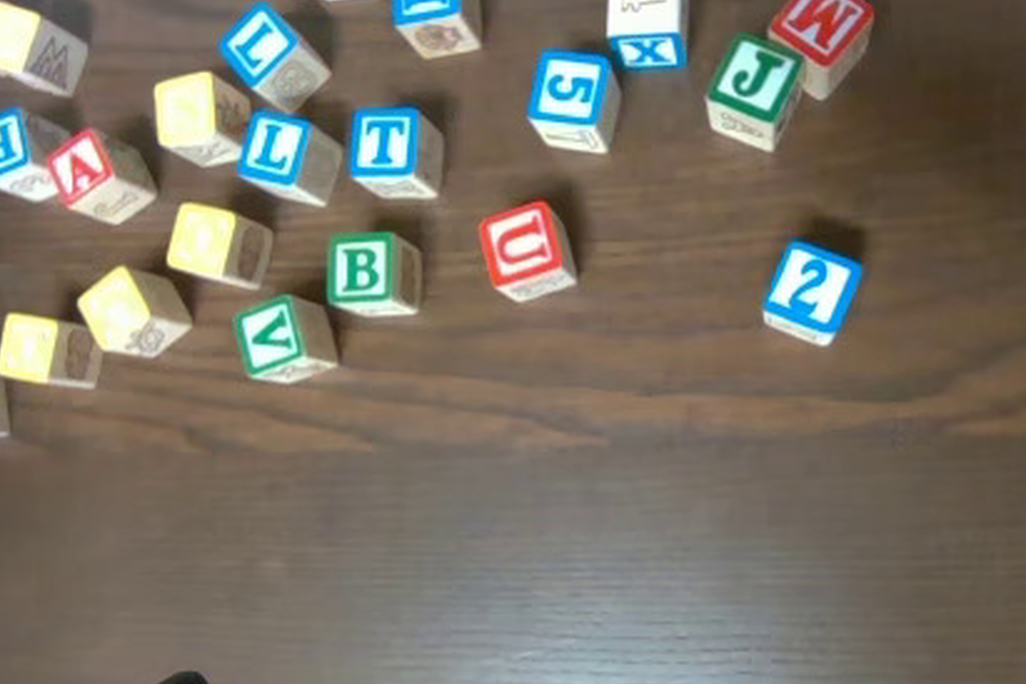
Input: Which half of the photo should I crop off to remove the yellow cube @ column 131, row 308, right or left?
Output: left
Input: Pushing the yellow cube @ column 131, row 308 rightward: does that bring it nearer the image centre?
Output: yes
